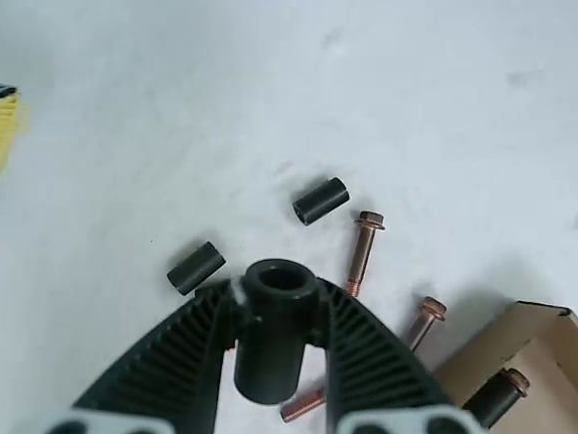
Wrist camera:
**Question:** Could you estimate how far the point at [558, 59] is from the camera?
**Answer:** ~12.3 inches

**Question:** what depth is the point at [201, 269] at
**Answer:** ~10.4 inches

**Question:** So how far is the point at [486, 415] from the point at [86, 327]?
**Answer:** ~9.8 inches

**Question:** The point at [61, 261]: less than 5 inches from camera?
**Answer:** no

**Question:** Estimate how far from the lens the point at [149, 82] is.
**Answer:** ~10.8 inches

**Question:** How far does the camera sit from the point at [486, 415]?
**Answer:** ~11.0 inches

**Question:** Give me the direct distance from the point at [61, 261] to the point at [558, 59].
**Answer:** ~13.8 inches

